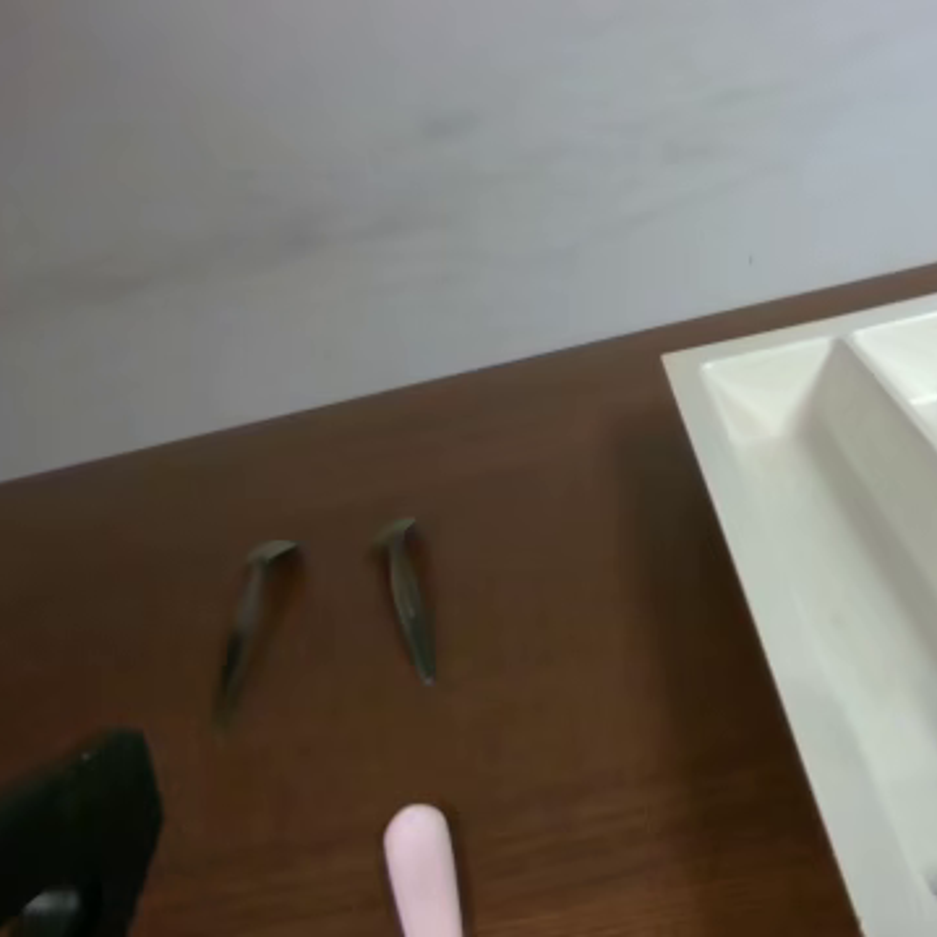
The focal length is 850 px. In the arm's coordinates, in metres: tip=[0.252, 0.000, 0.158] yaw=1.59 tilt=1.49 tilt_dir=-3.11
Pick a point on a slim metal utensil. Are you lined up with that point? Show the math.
Slim metal utensil: pixel (400, 572)
Where the gripper would land if lowered straight down: below the picture
Offset right in the picture ≈ -0.120 m
Offset up in the picture ≈ 0.275 m
Picture right, in the arm's axes = (cos(yaw), sin(yaw)) = (cos(1.59), sin(1.59)) = (-0.019, 1.000)
Picture up, in the arm's axes = (-sin(yaw), cos(yaw)) = (-1.000, -0.019)
Move = offset right × picture right + offset up × picture up = -0.120 × (-0.019, 1.000) + 0.275 × (-1.000, -0.019) = (-0.273, -0.125) m
Target = tip + move = (0.252, 0.000) + (-0.273, -0.125) = (-0.021, -0.125) m
Distance to move = √((-0.273)² + (-0.125)²) = 0.300 m
Lined up (within 0.02 m)? 0.300 ≥ 0.02, so no
